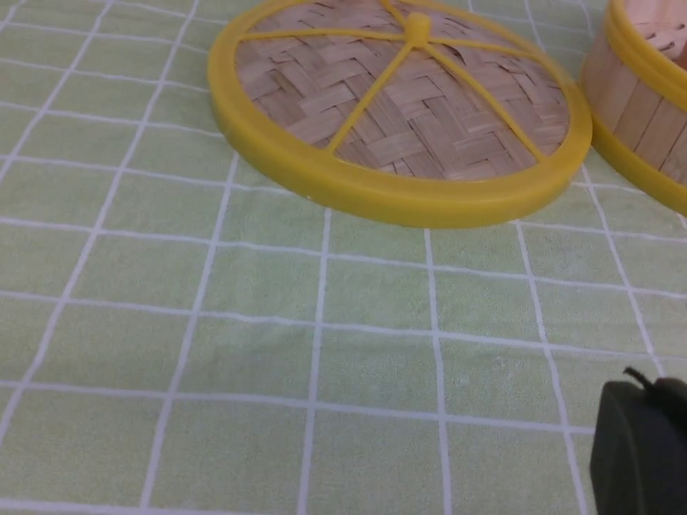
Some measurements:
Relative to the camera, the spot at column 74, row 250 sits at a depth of 26 cm.
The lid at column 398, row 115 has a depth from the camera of 31 cm.
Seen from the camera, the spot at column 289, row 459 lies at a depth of 21 cm.
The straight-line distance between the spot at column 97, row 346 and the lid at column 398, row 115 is 17 cm.
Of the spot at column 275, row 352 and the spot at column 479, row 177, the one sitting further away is the spot at column 479, row 177.
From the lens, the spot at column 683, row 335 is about 27 cm away.
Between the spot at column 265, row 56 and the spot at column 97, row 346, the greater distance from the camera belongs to the spot at column 265, row 56.
